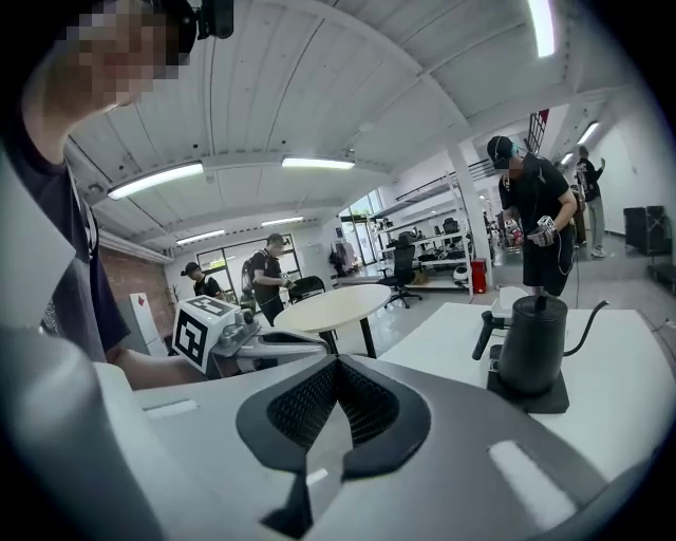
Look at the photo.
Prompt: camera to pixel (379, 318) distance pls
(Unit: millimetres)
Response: About 2427 millimetres.

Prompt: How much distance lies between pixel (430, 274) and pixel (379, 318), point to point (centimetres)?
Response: Estimated: 162.9 centimetres.

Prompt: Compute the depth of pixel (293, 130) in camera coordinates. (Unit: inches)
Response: Maybe 62.6 inches.

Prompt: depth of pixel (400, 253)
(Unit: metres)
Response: Somewhere near 2.821 metres.

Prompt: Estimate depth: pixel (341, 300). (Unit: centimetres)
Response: The depth is 126.2 centimetres.

